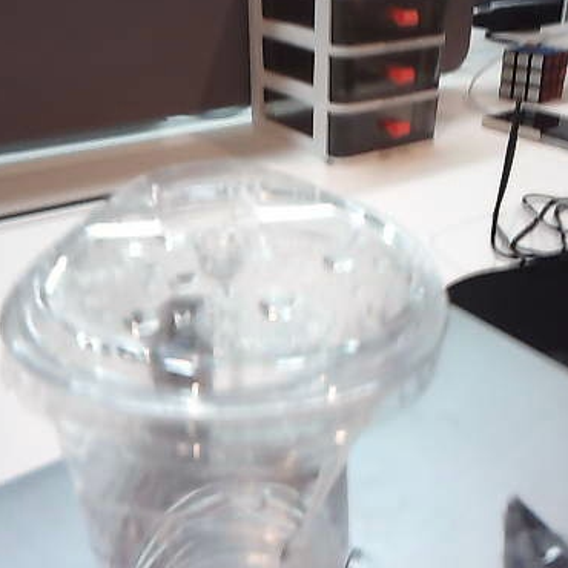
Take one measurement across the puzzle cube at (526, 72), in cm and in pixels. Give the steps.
Real size ≈ 7.2 cm
Edges: (503, 70), (564, 76)
Size in pixels = sqrt((564 - 503)^2 + (76 - 70)^2) = 61 px
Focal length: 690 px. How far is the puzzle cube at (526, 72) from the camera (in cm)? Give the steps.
Distance = focal length * real size / size in pixels = 690 * 7.2 / 61 = 81.4 cm
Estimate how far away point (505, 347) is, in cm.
34.1
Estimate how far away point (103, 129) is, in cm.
68.4
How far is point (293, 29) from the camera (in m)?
0.65
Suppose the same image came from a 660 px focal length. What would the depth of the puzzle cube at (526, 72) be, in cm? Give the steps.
Distance = focal length * real size / size in pixels = 660 * 7.2 / 61 = 77.9 cm
